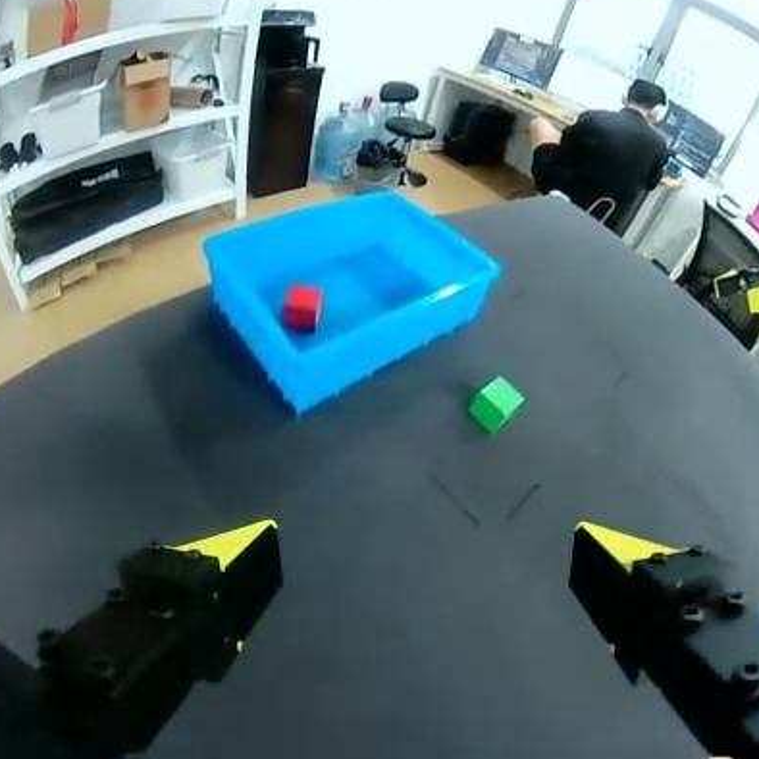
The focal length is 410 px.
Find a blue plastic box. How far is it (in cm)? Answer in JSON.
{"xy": [399, 280], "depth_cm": 43.2}
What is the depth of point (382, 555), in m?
0.25
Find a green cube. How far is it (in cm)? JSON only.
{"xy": [497, 399], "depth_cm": 32.4}
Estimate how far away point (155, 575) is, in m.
0.06
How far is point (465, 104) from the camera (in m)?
2.39
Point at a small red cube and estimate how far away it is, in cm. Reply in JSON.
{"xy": [301, 309], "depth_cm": 33.0}
